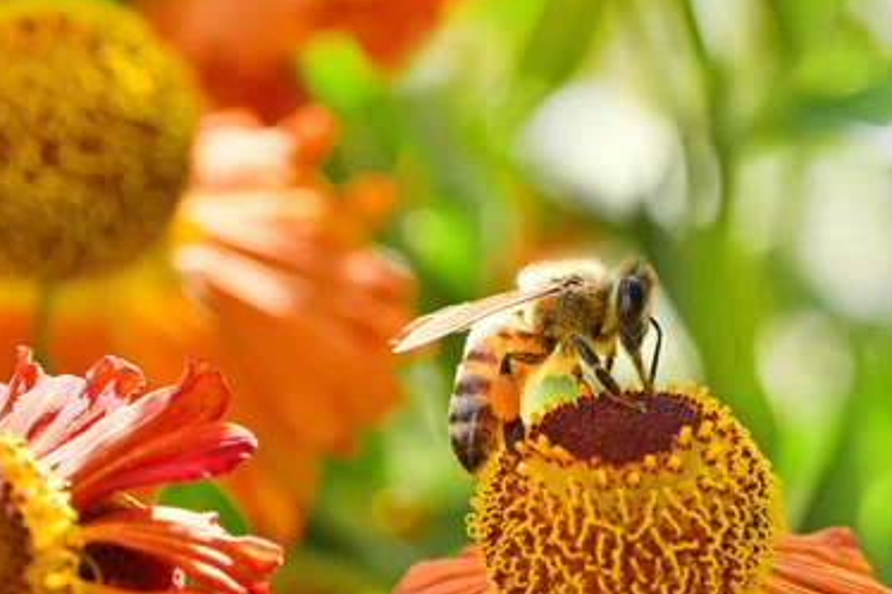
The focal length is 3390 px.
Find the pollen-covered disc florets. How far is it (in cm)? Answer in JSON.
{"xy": [628, 516], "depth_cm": 17.2}
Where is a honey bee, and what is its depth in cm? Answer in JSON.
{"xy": [540, 344], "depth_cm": 20.4}
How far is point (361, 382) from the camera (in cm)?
23.1
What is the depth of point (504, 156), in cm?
28.0
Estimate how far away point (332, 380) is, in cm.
23.2
